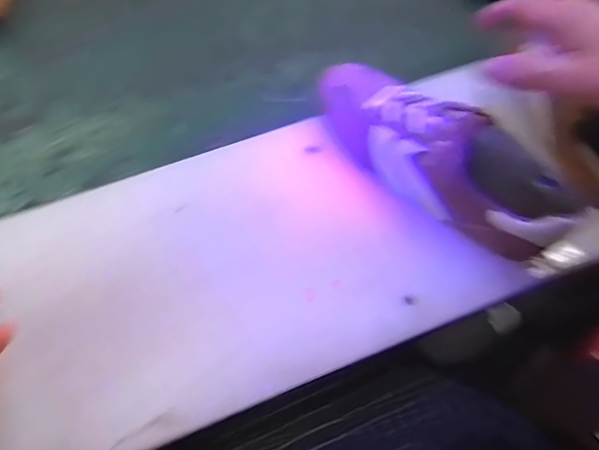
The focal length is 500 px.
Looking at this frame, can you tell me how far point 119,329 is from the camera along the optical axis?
468 mm

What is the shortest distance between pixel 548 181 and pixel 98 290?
1.342 ft

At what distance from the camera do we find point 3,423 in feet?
1.266

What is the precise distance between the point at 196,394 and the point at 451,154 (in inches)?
12.56

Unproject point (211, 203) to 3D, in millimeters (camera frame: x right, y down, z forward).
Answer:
(-89, -22, 490)

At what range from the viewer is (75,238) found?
0.460 meters

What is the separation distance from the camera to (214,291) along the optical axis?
19.50 inches

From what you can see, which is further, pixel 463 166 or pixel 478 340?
pixel 478 340

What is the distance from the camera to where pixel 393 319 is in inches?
18.64

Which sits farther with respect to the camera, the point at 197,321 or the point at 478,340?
the point at 478,340

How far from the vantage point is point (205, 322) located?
49.1 cm

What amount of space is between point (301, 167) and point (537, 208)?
0.208 metres

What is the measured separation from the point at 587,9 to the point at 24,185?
550 millimetres

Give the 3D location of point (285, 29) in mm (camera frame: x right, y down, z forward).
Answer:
(-20, -274, 676)

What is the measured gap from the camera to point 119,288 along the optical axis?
1.550 ft

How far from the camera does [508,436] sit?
0.525m

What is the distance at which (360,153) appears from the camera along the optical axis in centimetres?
50.5

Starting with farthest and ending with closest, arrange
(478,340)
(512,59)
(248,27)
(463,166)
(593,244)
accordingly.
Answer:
1. (478,340)
2. (248,27)
3. (593,244)
4. (463,166)
5. (512,59)

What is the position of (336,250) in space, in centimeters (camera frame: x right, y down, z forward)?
(3.4, 2.4, 48.7)

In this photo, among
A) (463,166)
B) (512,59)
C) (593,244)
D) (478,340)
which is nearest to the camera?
(512,59)

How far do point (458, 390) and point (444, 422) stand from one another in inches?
1.64

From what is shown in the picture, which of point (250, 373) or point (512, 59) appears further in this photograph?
point (250, 373)
